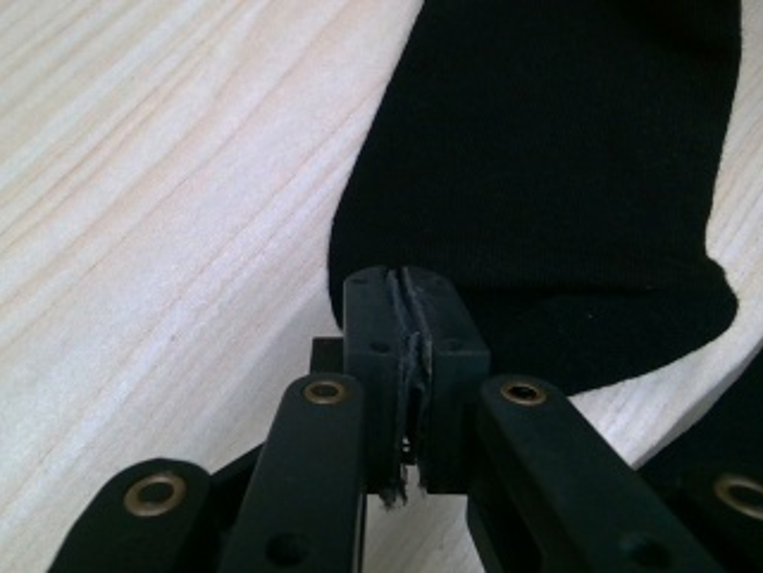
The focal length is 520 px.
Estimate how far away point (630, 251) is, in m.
0.120
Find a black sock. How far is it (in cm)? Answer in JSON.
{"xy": [530, 185], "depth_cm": 12.6}
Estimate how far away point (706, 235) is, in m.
0.123
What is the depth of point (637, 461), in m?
0.108
